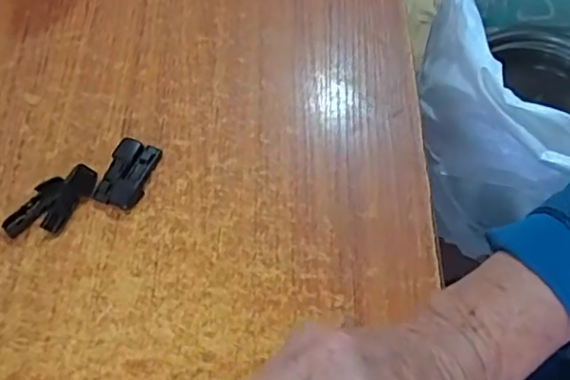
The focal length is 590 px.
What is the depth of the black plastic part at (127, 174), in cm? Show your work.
Edge pixels: (142, 143), (112, 207)
Real size ≈ 5.2 cm
Apparent size = √((142 - 112)² + (207 - 143)²) = 71 px
Distance = focal length · real size / apparent size = 590 · 5.2 / 71 = 43.2 cm
